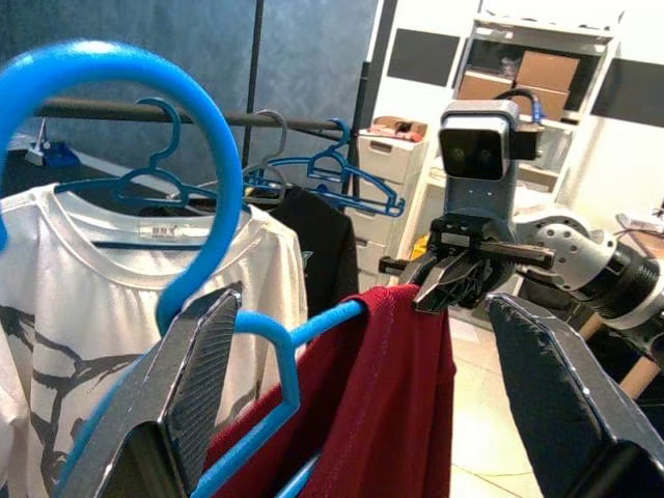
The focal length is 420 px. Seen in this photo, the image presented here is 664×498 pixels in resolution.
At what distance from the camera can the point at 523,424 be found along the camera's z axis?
0.090 m

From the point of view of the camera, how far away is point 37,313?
43.2cm

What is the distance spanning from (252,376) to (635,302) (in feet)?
1.332

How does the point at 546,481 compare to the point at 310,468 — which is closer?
the point at 546,481

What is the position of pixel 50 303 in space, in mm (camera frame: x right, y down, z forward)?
(-296, 59, 432)

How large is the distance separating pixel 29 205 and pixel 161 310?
0.389 metres

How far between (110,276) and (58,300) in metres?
0.056

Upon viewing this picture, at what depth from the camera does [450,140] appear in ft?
0.908

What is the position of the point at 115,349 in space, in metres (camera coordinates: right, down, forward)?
(-0.242, 0.113, 0.459)

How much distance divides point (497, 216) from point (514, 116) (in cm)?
7.1

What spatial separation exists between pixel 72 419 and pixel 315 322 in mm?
411

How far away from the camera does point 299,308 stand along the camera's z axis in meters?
0.543

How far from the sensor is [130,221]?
0.446 m

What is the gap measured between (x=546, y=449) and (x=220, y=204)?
0.096m

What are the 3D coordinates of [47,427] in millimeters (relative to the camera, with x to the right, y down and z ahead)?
(-297, 187, 429)

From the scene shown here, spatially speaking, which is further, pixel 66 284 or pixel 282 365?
pixel 66 284

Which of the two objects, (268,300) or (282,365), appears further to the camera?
(268,300)

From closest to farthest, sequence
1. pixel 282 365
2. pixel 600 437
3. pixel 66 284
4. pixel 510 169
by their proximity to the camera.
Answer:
pixel 600 437 → pixel 282 365 → pixel 510 169 → pixel 66 284

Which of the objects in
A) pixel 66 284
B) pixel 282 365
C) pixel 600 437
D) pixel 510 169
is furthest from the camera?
pixel 66 284

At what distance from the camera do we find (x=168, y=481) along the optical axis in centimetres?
6.8

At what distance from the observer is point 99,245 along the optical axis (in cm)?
43.3

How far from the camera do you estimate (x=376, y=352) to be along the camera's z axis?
20.1 cm

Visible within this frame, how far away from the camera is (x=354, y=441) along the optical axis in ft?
0.640
